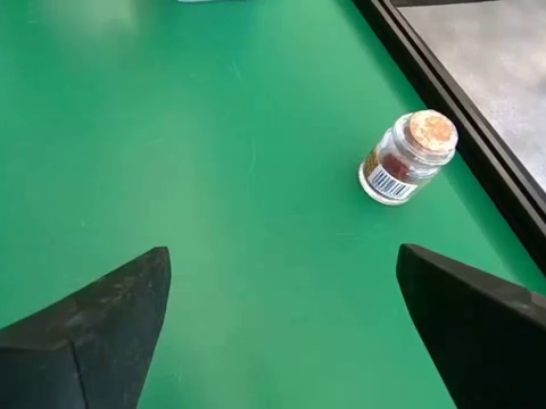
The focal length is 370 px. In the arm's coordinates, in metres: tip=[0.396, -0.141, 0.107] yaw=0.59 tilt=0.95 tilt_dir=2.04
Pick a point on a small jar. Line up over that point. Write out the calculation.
Small jar: pixel (413, 151)
Spot straight below the gripper: (232, 344)
Gap right in the image ≈ 0.095 m
Gap up in the image ≈ 0.097 m
Image right, in the arm's axes = (cos(yaw), sin(yaw)) = (cos(0.59), sin(0.59)) = (0.831, 0.556)
Image up, in the arm's axes = (-sin(yaw), cos(yaw)) = (-0.556, 0.831)
Move = gap right * image right + gap up * image up = 0.095 * (0.831, 0.556) + 0.097 * (-0.556, 0.831) = (0.025, 0.133) m
New position = tip + move = (0.396, -0.141) + (0.025, 0.133) = (0.421, -0.008) m
Distance to move = sqrt(0.025^2 + 0.133^2) = 0.135 m
Lined up to begin with (within 0.02 m)? 0.135 >= 0.02, so no
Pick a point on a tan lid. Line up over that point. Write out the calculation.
Tan lid: pixel (433, 132)
Spot straight below the gripper: (232, 344)
Gap right in the image ≈ 0.106 m
Gap up in the image ≈ 0.106 m
Image right, in the arm's axes = (cos(yaw), sin(yaw)) = (cos(0.59), sin(0.59)) = (0.831, 0.556)
Image up, in the arm's axes = (-sin(yaw), cos(yaw)) = (-0.556, 0.831)
Move = gap right * image right + gap up * image up = 0.106 * (0.831, 0.556) + 0.106 * (-0.556, 0.831) = (0.029, 0.147) m
New position = tip + move = (0.396, -0.141) + (0.029, 0.147) = (0.425, 0.006) m
Distance to move = sqrt(0.029^2 + 0.147^2) = 0.150 m
Lined up to begin with (within 0.02 m)? 0.150 >= 0.02, so no
